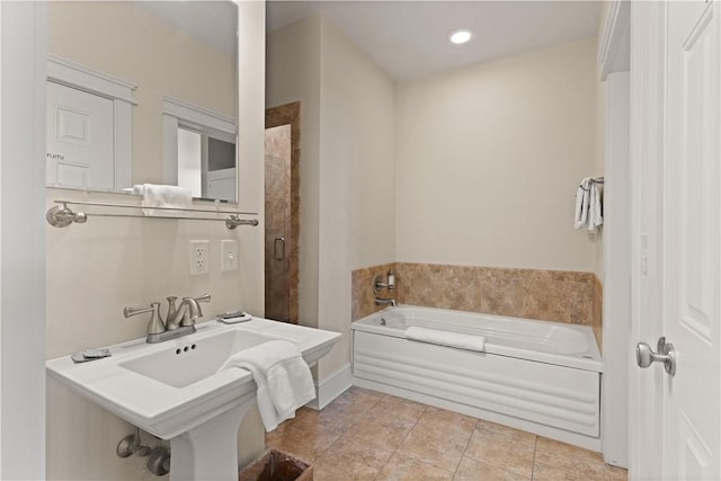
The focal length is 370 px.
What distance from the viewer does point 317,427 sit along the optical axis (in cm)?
226

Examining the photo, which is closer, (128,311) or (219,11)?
(128,311)

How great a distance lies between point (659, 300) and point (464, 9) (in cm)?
223

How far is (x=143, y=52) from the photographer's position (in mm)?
1311

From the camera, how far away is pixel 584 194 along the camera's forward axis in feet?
7.66

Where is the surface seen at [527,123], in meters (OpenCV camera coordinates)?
(1.37, -0.96, 3.00)

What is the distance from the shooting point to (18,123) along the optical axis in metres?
0.26

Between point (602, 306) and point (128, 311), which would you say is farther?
point (602, 306)

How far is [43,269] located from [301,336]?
1.16 meters

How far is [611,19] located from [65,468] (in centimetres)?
265

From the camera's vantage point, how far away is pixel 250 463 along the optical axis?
1.67 m

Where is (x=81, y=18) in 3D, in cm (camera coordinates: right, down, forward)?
(-87, -69, 114)

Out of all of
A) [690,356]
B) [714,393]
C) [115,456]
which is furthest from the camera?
[115,456]

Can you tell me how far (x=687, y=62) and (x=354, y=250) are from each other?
7.56 ft

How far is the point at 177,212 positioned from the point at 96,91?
451 mm

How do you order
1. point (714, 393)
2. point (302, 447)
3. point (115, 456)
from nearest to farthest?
point (714, 393)
point (115, 456)
point (302, 447)

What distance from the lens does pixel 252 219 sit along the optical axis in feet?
5.56

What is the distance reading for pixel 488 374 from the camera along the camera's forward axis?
234 cm

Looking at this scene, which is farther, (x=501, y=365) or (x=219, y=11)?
(x=501, y=365)

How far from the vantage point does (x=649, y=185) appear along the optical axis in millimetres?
1016

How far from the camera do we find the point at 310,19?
250 cm

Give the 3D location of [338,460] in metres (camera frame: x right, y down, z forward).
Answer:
(-0.12, 1.16, 1.92)

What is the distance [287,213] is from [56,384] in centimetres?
193
